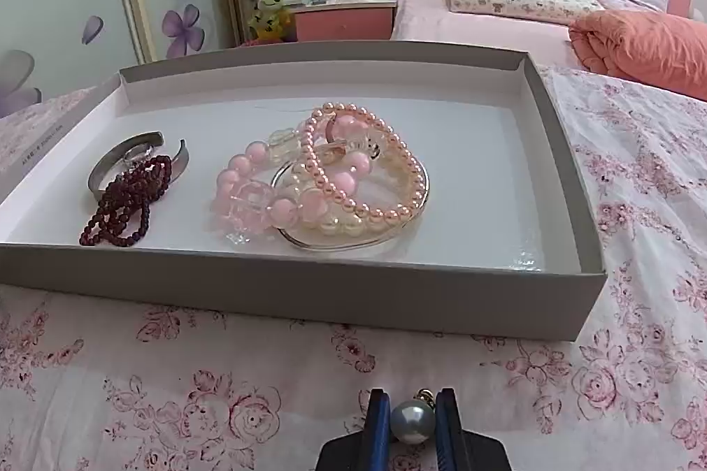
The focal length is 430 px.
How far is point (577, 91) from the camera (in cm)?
28.8
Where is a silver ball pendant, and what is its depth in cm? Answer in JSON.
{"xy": [411, 421], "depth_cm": 11.6}
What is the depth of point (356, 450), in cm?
9.2
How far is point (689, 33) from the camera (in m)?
0.82
